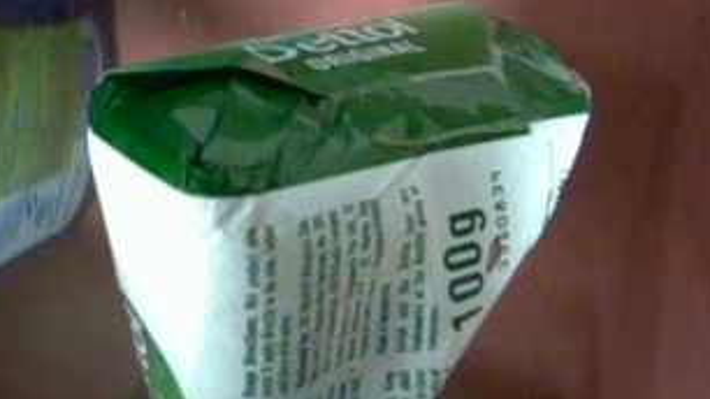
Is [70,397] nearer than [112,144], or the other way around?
[112,144]

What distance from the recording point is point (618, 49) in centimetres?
19.9

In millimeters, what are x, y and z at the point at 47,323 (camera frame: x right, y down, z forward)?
(-95, 39, 224)

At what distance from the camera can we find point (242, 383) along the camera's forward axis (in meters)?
0.066

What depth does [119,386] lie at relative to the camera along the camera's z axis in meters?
0.228

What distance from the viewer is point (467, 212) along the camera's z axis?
0.071m

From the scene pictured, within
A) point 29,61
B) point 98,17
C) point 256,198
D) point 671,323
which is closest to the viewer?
point 256,198

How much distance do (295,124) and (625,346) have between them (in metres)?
0.152

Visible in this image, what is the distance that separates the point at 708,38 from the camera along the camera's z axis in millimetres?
196

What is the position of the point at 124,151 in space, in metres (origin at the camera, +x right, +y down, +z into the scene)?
(-0.020, -0.004, 0.062)

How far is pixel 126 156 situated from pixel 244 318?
1.7 centimetres

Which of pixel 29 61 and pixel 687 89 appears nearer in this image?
pixel 29 61

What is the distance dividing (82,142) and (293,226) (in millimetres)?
139

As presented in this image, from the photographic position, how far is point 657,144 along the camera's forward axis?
0.204m

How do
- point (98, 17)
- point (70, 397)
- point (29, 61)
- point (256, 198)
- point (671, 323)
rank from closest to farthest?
1. point (256, 198)
2. point (29, 61)
3. point (671, 323)
4. point (98, 17)
5. point (70, 397)

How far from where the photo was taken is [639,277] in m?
0.198

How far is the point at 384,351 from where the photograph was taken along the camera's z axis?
0.235ft

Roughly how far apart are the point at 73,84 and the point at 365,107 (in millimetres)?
127

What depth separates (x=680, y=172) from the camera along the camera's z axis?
189 mm

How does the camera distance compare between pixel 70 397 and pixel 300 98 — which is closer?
pixel 300 98

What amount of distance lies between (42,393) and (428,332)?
0.625 ft

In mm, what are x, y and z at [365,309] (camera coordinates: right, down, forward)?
(1, 10, 69)
